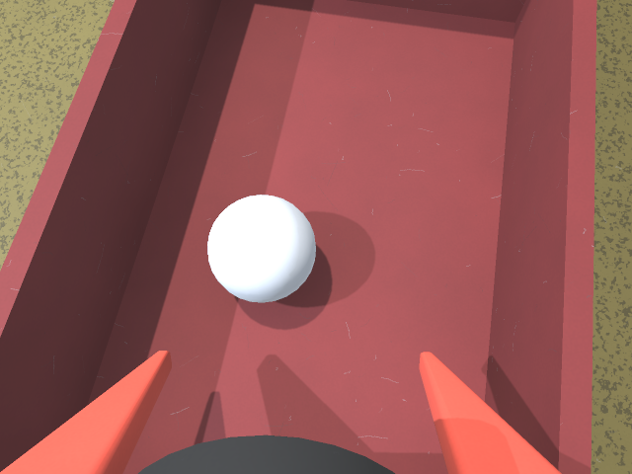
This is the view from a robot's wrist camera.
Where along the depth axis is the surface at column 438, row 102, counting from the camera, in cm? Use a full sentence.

In this image, the depth of the surface at column 438, row 102 is roughly 21.7 cm.

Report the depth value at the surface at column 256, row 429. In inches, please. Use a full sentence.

Looking through the camera, the surface at column 256, row 429 is about 6.8 in away.

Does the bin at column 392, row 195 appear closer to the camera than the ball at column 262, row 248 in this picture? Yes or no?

no

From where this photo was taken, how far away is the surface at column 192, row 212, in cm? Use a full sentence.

The camera sees the surface at column 192, row 212 at a depth of 20.2 cm.

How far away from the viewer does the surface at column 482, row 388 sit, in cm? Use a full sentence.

Measured from the camera, the surface at column 482, row 388 is 17.6 cm away.

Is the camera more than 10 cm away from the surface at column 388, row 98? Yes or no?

yes

